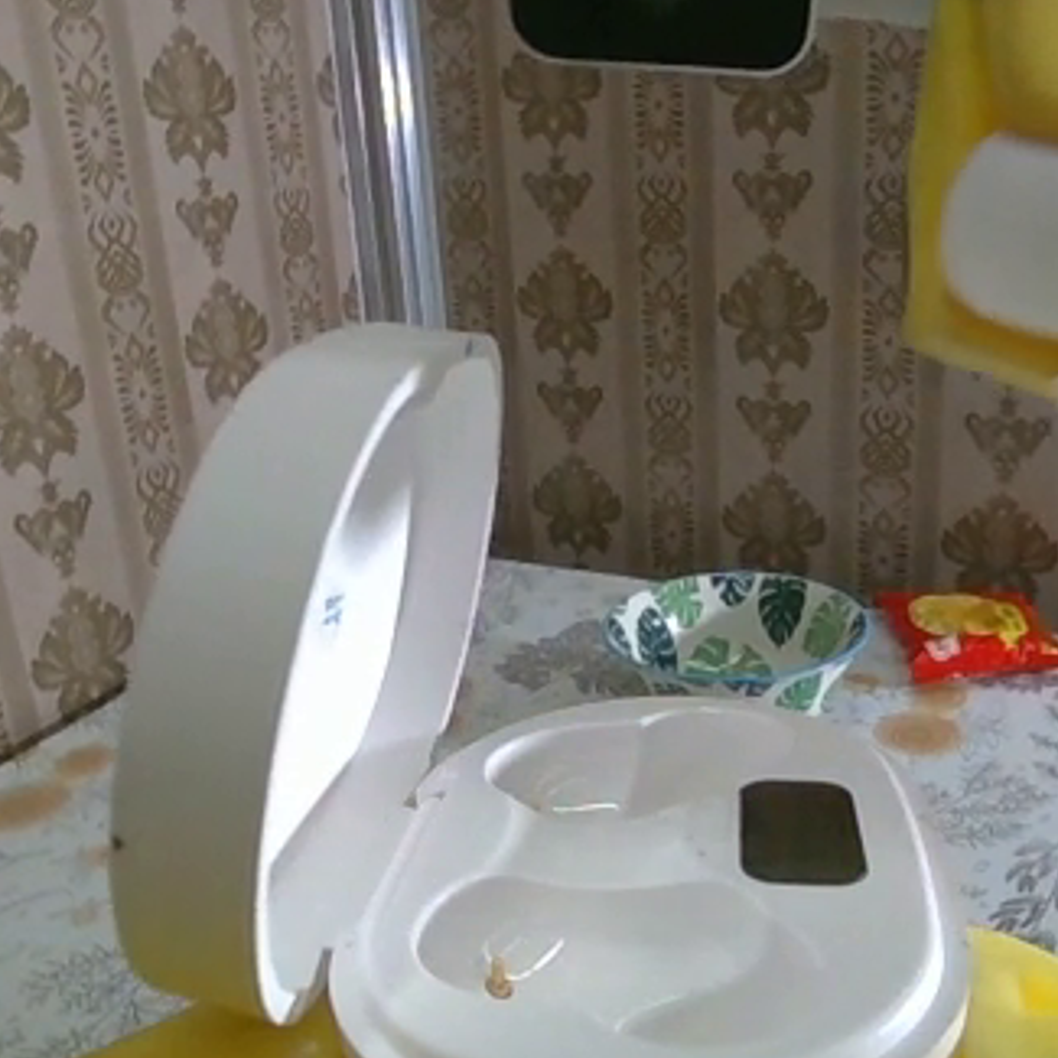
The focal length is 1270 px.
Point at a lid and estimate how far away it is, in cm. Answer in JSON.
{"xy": [320, 571], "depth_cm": 6.4}
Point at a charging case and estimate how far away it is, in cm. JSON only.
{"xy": [639, 958], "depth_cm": 7.5}
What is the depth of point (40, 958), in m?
0.47
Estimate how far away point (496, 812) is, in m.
0.09
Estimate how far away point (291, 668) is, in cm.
6.4
